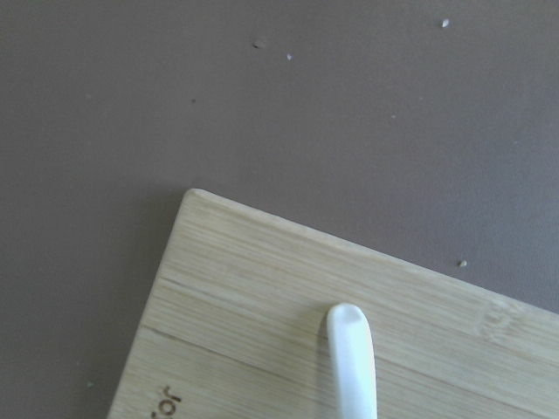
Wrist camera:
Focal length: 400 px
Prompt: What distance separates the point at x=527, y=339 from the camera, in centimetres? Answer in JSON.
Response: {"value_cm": 16.9}

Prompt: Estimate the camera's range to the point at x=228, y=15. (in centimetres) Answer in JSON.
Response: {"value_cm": 19.0}

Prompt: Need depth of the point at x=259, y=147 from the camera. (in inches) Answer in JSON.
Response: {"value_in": 7.5}

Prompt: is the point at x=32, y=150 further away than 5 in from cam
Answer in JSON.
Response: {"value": true}

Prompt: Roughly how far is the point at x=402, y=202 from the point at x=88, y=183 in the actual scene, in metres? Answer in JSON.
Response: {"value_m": 0.150}

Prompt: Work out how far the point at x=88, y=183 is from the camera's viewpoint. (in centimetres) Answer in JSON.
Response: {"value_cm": 19.5}

